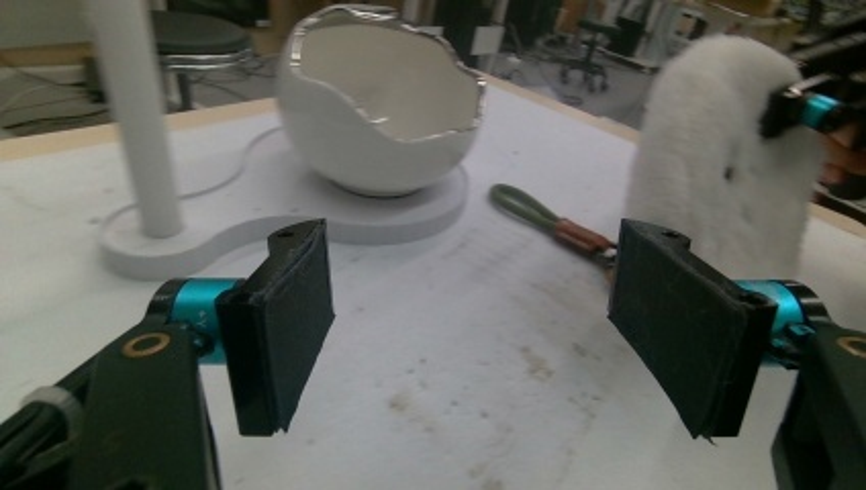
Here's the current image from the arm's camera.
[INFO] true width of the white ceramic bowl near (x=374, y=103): 12.2 cm.
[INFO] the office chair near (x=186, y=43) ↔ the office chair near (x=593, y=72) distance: 379.9 cm.
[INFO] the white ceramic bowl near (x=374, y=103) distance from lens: 34.2 cm.
